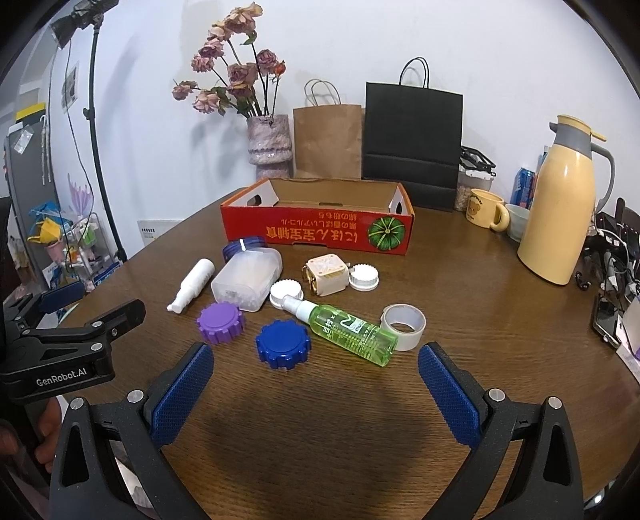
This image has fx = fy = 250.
> Tell me how wide the white ridged lid located at (363, 275) is.
3.8cm
> I'm curious how wide the dark blue lid located at (283, 343) is.
5.1cm
> Does the width of the green spray bottle exceed 2cm?
yes
> Give me the depth of the frosted plastic case.
26.8cm
> If you measured from the camera, would the white ridged lid located at (363, 275) or the green spray bottle be closer?
the green spray bottle
> From where this photo was taken, how far away is the dark blue lid located at (283, 343)?
22.1cm
